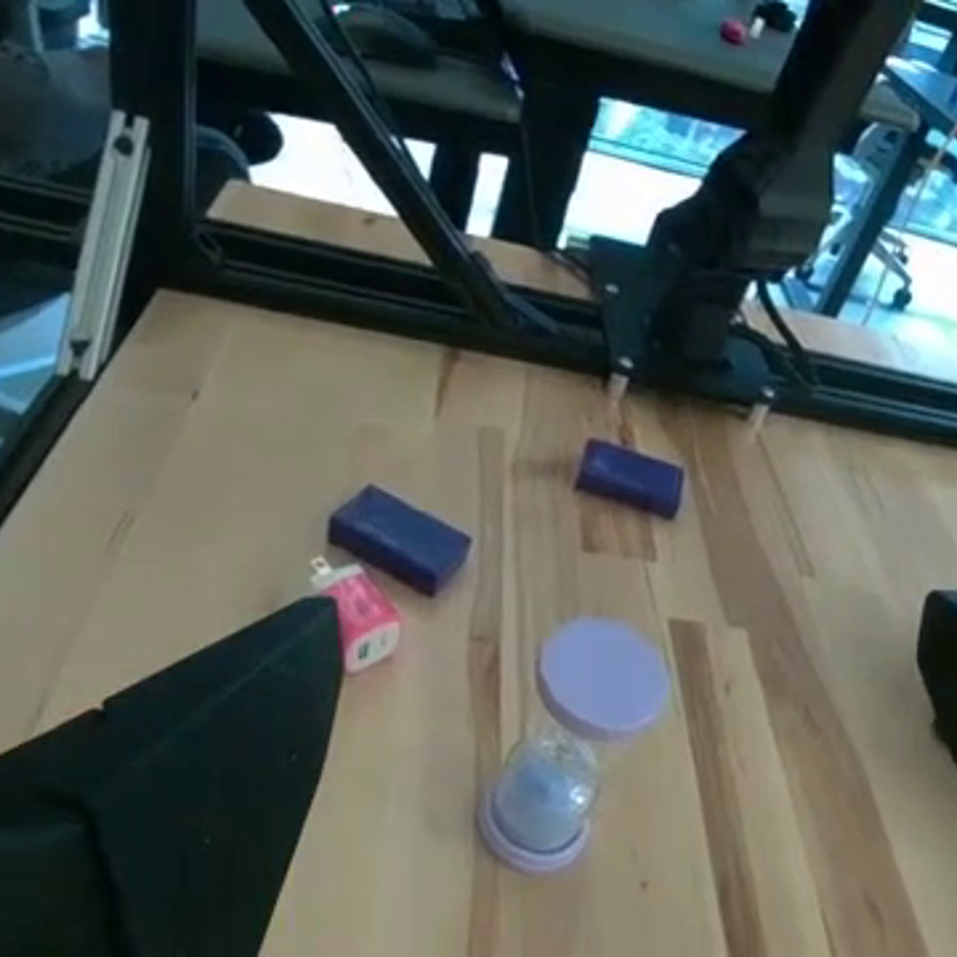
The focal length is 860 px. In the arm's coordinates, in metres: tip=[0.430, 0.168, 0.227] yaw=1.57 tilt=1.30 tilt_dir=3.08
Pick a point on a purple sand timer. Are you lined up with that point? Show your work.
Purple sand timer: at (599, 663)
Where the gripper would land if it went straight down: below the picture
Offset right in the picture ≈ 0.027 m
Offset up in the picture ≈ 0.115 m
Picture right, in the arm's axes = (cos(yaw), sin(yaw)) = (cos(1.57), sin(1.57)) = (0.001, 1.000)
Picture up, in the arm's axes = (-sin(yaw), cos(yaw)) = (-1.000, 0.001)
Move = offset right × picture right + offset up × picture up = 0.027 × (0.001, 1.000) + 0.115 × (-1.000, 0.001) = (-0.115, 0.027) m
Goal = tip + move = (0.430, 0.168) + (-0.115, 0.027) = (0.315, 0.195) m
Distance to move = √((-0.115)² + 0.027²) = 0.118 m
Lined up (within 0.02 m)? 0.118 ≥ 0.02, so no
